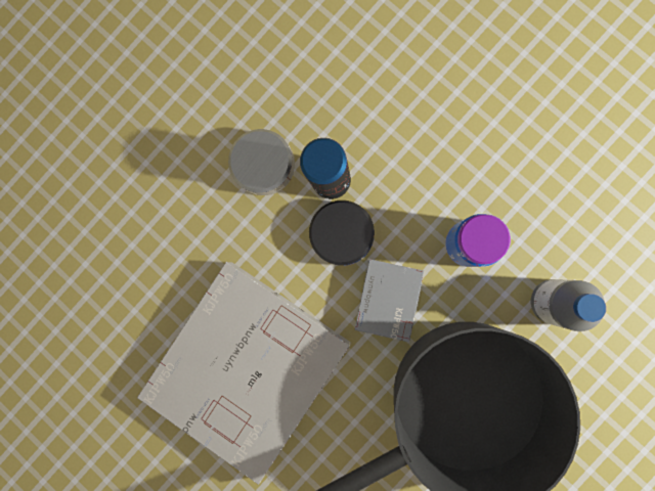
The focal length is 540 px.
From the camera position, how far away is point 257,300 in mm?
705

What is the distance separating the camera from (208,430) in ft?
2.302

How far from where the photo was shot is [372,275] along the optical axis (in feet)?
2.288

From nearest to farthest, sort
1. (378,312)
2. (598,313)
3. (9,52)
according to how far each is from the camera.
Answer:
(598,313)
(378,312)
(9,52)

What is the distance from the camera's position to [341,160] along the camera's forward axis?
1.978ft

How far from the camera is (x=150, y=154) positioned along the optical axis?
2.495 feet

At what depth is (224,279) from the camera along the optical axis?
0.710 metres

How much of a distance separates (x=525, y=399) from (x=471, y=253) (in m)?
0.227

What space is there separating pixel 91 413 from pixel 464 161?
0.614 meters

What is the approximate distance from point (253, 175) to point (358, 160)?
144 millimetres

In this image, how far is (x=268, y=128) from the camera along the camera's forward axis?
749 mm

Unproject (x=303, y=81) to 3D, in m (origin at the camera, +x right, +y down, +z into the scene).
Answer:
(-0.033, -0.226, 0.748)

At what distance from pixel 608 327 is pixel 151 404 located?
59.9cm

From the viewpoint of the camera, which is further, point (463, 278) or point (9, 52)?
point (9, 52)

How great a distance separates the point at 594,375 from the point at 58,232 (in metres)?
0.748

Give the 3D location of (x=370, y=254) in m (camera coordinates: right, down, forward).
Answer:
(0.058, 0.012, 0.729)

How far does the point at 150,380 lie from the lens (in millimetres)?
711

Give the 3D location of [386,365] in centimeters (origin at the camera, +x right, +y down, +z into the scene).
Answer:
(7.8, 15.9, 72.0)

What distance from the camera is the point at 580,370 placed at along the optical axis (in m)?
0.700

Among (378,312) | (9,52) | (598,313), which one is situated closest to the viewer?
(598,313)

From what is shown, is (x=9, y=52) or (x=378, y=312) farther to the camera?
(x=9, y=52)

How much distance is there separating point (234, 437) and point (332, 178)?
1.171 feet

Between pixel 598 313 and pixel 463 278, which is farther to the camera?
pixel 463 278
